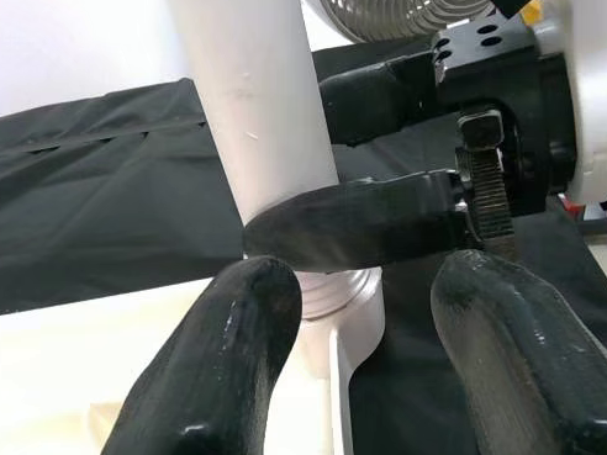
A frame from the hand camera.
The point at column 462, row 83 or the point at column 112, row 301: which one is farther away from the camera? The point at column 112, row 301.
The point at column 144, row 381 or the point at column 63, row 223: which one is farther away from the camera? The point at column 63, row 223.
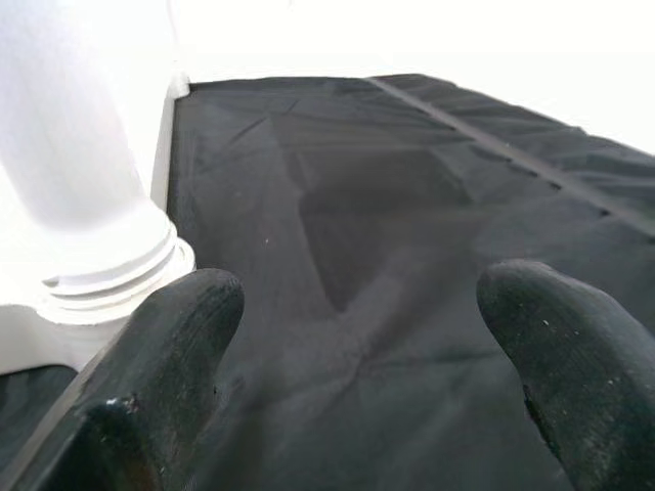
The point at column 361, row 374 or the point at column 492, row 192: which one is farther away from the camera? The point at column 492, row 192.
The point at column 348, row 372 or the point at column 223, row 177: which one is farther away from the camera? The point at column 223, row 177.
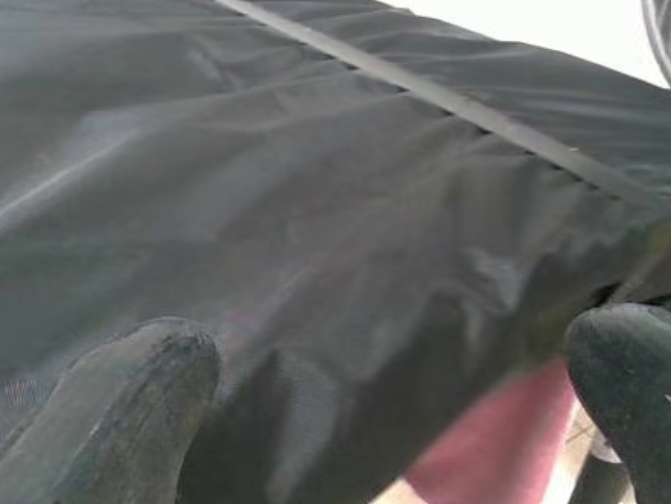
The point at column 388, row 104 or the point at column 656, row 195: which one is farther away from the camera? The point at column 388, row 104.
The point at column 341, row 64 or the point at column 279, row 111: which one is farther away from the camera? The point at column 341, row 64.
